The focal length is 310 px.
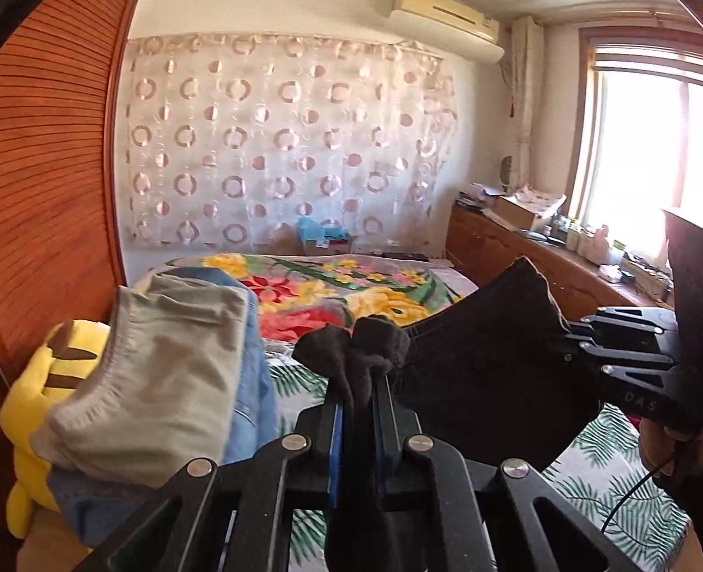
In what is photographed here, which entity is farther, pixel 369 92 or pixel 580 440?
pixel 369 92

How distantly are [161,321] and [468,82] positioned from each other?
232.5cm

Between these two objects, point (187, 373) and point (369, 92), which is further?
point (369, 92)

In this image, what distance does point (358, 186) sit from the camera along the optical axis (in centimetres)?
191.4

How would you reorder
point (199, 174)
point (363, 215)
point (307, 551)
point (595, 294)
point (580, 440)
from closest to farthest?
point (307, 551), point (580, 440), point (595, 294), point (199, 174), point (363, 215)

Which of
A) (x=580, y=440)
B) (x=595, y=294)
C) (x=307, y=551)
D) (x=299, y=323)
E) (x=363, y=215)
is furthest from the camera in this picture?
(x=363, y=215)

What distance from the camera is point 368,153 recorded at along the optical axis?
1.83 metres

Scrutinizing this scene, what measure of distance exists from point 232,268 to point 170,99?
1263 mm

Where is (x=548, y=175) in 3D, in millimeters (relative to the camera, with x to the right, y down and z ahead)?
(1315, -768, 1685)

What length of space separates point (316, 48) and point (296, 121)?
509 millimetres

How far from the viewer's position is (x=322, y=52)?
1485 mm

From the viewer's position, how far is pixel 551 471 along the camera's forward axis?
0.25 metres

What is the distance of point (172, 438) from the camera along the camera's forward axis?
0.470ft

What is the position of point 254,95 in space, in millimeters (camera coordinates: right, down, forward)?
(-573, -1129, 1514)

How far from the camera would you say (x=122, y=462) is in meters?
0.12

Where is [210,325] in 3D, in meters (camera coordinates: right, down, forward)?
(-0.128, 0.034, 0.259)

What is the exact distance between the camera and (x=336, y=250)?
5.992 feet

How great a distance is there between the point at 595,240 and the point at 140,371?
1.86 meters

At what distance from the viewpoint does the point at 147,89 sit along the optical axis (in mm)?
1287

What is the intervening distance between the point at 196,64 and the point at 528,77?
2114 mm

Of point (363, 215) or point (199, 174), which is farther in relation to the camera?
point (363, 215)

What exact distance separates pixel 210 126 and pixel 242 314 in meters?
1.75

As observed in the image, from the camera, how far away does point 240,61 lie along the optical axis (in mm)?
1392
